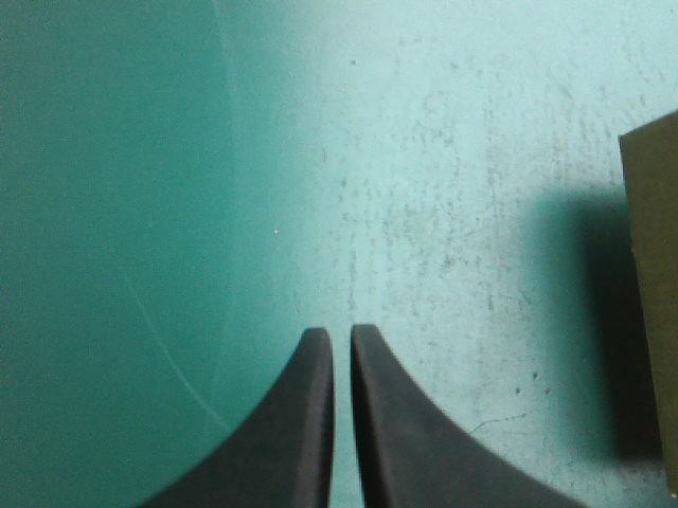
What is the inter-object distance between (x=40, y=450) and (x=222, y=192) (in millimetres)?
161

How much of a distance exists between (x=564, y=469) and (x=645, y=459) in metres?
0.047

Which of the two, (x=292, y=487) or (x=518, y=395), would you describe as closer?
(x=292, y=487)

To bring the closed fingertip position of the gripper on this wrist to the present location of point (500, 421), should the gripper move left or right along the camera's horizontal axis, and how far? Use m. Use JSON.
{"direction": "right", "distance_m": 0.088}

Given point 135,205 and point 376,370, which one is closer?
point 376,370

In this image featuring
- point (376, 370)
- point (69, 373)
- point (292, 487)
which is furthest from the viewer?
point (69, 373)

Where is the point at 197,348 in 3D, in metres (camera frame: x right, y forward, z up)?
(-0.074, 0.283, -0.065)

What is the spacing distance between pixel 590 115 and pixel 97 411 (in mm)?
337

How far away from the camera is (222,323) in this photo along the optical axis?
0.287 metres

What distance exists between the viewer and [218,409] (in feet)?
0.907

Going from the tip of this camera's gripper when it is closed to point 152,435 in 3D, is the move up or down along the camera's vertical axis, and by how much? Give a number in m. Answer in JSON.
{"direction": "down", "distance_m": 0.075}

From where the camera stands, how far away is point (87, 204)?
0.975 feet

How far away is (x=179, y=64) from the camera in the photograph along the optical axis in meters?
0.323

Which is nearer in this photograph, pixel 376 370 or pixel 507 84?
pixel 376 370

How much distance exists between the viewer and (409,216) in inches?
12.29

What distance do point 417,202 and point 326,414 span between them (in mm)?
233

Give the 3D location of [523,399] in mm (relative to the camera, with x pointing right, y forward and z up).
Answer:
(104, 291, -95)

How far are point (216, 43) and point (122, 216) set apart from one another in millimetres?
122

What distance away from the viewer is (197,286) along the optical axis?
291 mm

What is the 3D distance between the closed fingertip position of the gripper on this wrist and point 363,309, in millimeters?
177

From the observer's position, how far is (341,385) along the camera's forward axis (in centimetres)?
28.4

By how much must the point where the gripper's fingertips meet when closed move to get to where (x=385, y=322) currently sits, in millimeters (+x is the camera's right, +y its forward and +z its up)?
(26, 175, -22)

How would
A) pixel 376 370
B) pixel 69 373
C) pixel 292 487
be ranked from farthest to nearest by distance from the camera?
pixel 69 373, pixel 376 370, pixel 292 487

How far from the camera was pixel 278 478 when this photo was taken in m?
0.064

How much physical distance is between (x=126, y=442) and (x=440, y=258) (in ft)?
0.638

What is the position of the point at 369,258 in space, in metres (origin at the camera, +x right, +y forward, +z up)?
(0.020, 0.304, -0.018)

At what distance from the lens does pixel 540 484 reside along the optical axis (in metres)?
0.062
